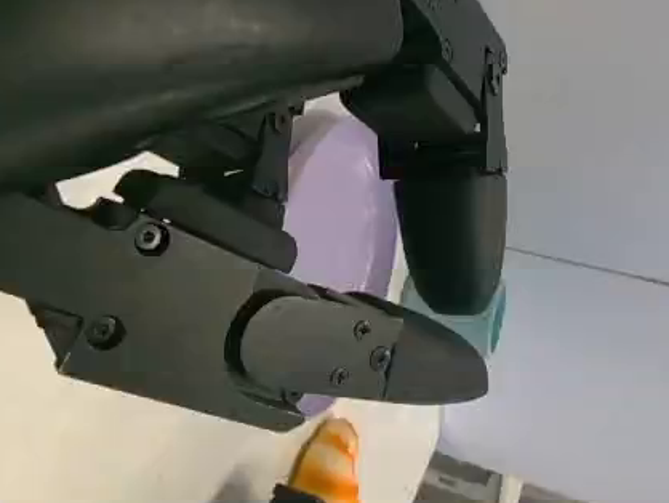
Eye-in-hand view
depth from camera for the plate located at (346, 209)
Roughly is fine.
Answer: 457 millimetres
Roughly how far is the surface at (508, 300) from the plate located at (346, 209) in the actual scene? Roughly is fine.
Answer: 354 millimetres
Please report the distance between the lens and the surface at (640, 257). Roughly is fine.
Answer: 604 millimetres
